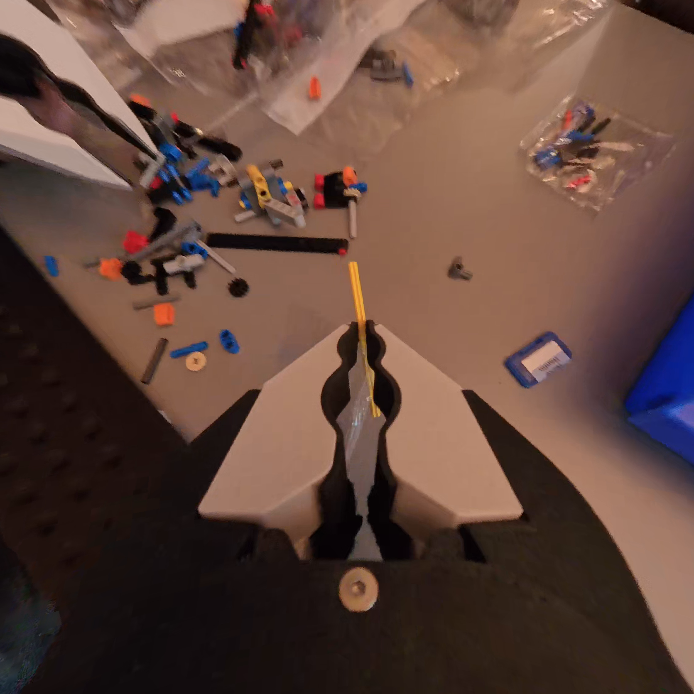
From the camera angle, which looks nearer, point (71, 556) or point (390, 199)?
point (71, 556)

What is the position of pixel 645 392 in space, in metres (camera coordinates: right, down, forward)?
(0.163, 0.025, 0.174)

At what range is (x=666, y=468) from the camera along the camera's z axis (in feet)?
0.585

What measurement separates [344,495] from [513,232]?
0.210 metres

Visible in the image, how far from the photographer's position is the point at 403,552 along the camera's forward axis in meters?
0.179

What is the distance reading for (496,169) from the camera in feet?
0.829

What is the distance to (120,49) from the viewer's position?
1.056 feet

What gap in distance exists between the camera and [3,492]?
0.634 ft

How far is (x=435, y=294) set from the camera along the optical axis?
226 millimetres

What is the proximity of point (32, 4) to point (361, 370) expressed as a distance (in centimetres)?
24.8

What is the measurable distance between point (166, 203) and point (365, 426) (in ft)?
0.757

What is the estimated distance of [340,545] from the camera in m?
0.184

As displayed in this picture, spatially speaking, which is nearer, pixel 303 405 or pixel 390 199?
pixel 303 405

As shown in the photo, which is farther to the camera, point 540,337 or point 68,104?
point 68,104

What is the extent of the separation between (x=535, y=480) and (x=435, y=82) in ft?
1.081

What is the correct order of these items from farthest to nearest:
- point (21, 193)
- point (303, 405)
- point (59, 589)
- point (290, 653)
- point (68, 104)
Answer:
point (21, 193)
point (68, 104)
point (59, 589)
point (303, 405)
point (290, 653)

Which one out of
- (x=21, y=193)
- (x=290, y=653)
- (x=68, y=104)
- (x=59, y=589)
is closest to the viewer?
(x=290, y=653)

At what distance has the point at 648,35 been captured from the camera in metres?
0.279

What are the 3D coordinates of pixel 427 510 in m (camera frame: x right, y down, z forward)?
(0.016, 0.033, 0.065)

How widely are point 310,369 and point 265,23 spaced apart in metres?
0.338

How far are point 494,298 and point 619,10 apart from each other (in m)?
0.303

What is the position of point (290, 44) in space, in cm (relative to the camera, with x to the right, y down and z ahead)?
(-4.7, -25.8, 29.9)

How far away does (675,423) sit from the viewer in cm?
14.0
